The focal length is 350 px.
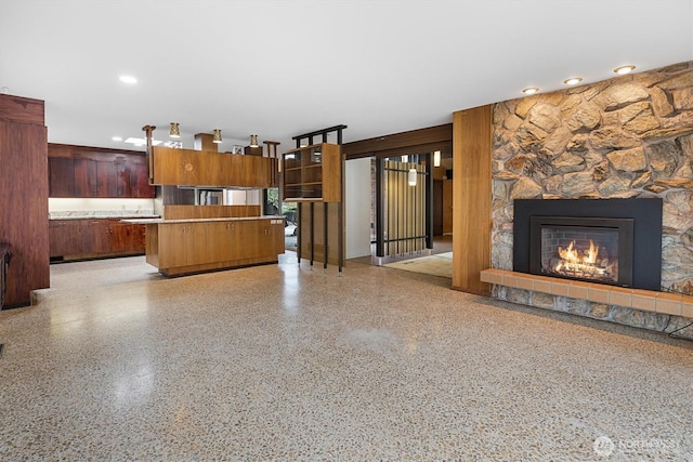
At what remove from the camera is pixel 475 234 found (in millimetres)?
4684

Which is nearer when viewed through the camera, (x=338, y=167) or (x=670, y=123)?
(x=670, y=123)

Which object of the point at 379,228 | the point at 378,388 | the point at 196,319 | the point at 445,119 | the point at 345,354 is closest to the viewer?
the point at 378,388

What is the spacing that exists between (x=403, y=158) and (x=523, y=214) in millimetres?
4692

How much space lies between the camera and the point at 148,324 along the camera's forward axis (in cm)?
354

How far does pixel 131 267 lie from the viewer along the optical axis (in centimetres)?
671

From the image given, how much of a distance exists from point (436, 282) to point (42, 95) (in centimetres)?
567

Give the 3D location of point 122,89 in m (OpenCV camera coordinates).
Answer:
(-2.52, -1.60, 3.97)

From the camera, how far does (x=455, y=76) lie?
3561 millimetres

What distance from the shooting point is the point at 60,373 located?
98.6 inches

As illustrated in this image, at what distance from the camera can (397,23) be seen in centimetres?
255

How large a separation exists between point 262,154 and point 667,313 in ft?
22.5

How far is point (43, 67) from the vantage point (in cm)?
335

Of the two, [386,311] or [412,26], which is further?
[386,311]

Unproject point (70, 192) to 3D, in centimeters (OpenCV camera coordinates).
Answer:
(-594, -84, 761)

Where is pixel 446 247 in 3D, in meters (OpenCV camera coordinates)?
(2.84, 0.46, 9.99)

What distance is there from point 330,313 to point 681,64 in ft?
13.4

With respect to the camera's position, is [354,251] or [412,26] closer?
[412,26]

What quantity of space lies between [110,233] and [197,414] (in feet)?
23.5

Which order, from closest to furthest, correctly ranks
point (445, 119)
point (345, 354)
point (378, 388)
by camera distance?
point (378, 388)
point (345, 354)
point (445, 119)

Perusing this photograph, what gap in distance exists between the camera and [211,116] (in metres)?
5.20

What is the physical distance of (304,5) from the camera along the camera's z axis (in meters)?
2.33

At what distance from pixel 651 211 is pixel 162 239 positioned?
6349 mm
